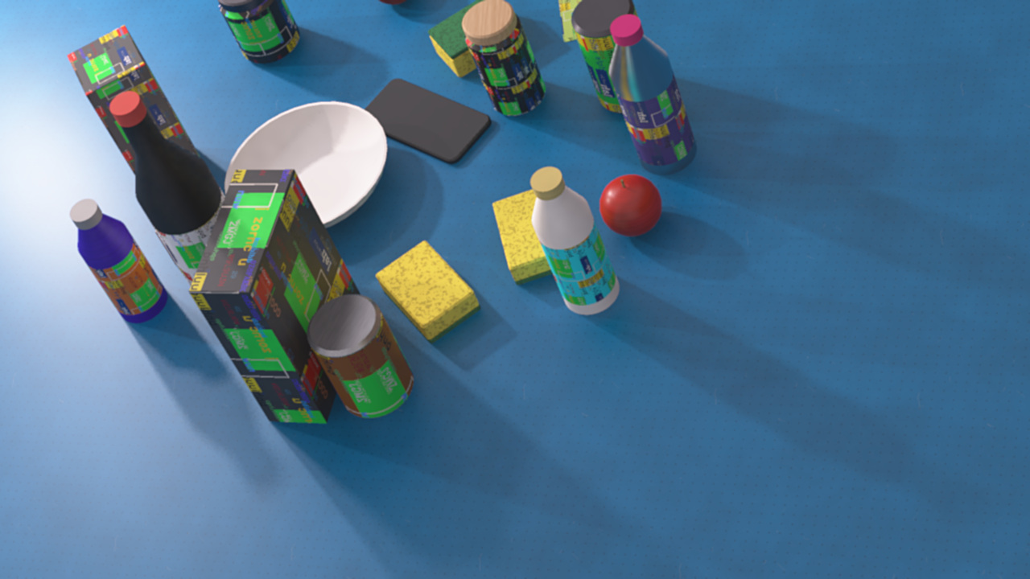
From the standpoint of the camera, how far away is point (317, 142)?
8.033ft

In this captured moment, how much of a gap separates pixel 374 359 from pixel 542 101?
0.411m

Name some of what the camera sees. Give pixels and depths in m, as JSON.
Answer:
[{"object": "box", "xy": [271, 291], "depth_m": 2.098}, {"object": "phone", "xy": [427, 121], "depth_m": 2.425}]

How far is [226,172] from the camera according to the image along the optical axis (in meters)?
2.474

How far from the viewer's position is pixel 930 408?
2034 mm

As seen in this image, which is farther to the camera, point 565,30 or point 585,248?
point 565,30

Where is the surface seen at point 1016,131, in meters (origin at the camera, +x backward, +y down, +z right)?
(-2.204, -0.154, 0.488)

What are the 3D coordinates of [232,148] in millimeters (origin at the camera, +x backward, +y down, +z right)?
(-2494, -155, -310)

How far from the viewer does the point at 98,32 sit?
105.58 inches

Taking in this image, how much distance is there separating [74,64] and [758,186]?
0.717 metres

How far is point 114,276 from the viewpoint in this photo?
7.576 feet

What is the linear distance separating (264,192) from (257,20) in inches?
17.03

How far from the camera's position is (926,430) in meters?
2.020

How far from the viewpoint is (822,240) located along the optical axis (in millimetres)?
2186

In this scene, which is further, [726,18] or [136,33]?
[136,33]

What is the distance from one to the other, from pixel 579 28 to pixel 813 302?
0.378 meters

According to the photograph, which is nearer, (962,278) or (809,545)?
(809,545)

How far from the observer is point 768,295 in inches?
85.17
